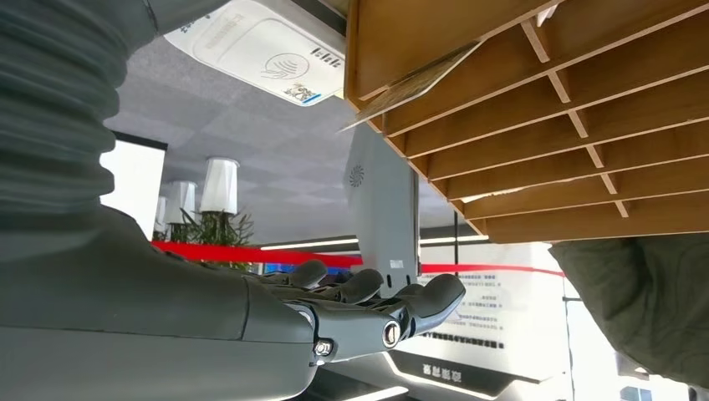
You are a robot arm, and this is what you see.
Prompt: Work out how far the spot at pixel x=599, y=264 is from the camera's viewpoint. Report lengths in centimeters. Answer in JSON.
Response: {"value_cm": 65.7}

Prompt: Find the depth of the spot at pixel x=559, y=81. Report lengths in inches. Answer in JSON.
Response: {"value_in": 6.8}

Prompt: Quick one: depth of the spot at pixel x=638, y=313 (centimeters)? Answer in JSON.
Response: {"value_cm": 63.6}

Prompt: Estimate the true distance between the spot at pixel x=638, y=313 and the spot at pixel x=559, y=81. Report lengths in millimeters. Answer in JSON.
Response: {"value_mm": 658}

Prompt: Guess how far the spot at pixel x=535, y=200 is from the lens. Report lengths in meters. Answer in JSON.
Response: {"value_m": 0.258}

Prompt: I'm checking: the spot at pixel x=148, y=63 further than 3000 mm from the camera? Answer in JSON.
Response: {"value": false}

